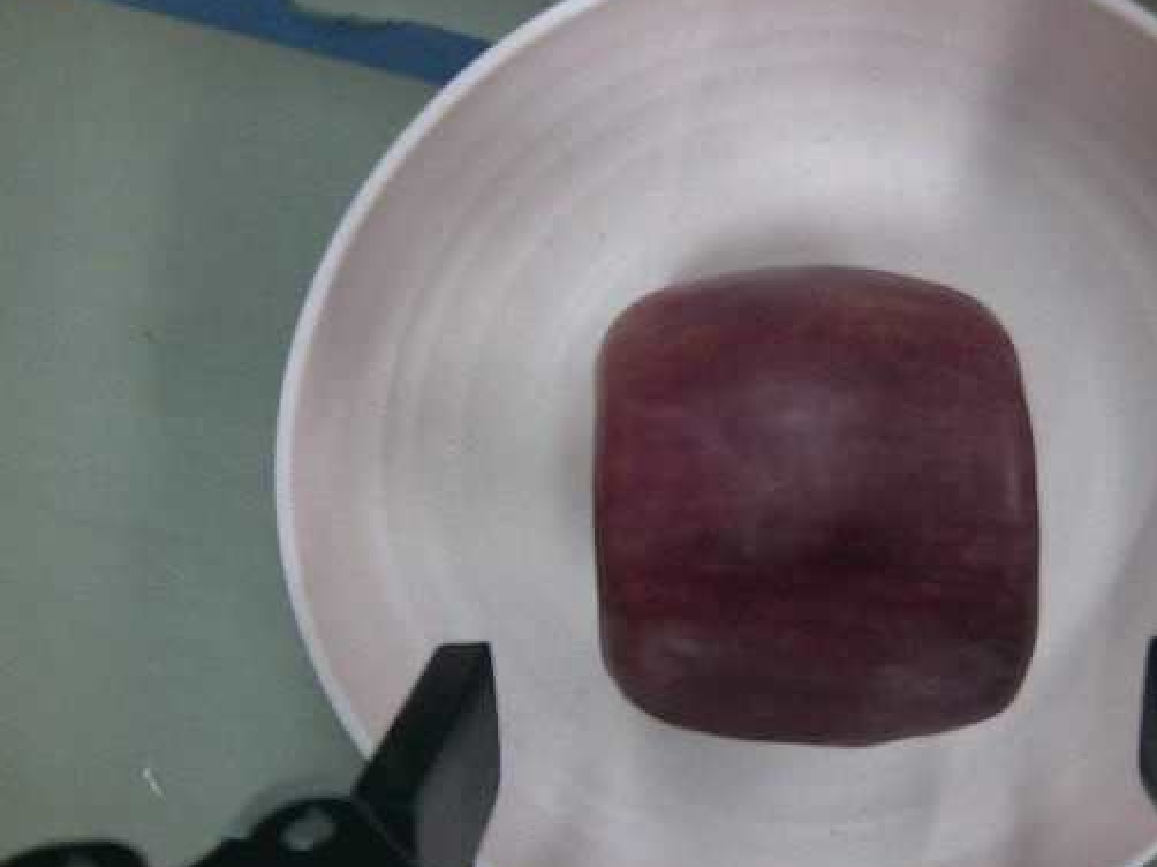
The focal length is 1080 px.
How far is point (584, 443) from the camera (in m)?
0.21
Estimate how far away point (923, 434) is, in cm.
13.5
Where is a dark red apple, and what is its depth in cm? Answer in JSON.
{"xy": [819, 464], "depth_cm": 13.4}
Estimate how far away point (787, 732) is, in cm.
14.7
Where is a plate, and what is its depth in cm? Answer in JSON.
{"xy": [941, 107], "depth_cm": 19.2}
